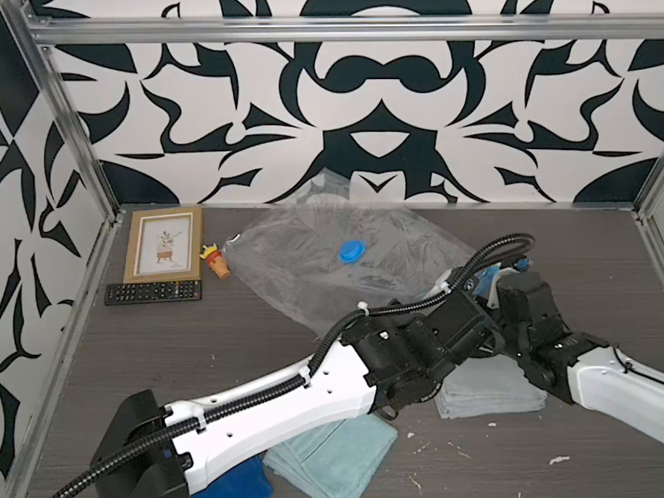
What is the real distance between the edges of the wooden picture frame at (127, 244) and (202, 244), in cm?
15.3
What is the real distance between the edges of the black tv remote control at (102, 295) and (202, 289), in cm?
18.2
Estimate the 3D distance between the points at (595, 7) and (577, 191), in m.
0.415
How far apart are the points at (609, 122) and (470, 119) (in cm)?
27.3
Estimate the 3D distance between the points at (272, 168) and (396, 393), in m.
0.766
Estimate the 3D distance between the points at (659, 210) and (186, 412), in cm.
115.5
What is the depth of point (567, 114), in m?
1.107
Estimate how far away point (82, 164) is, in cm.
114.8
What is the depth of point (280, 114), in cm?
109.2
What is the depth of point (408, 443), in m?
0.904
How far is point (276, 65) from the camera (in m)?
1.014
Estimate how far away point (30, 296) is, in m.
0.994
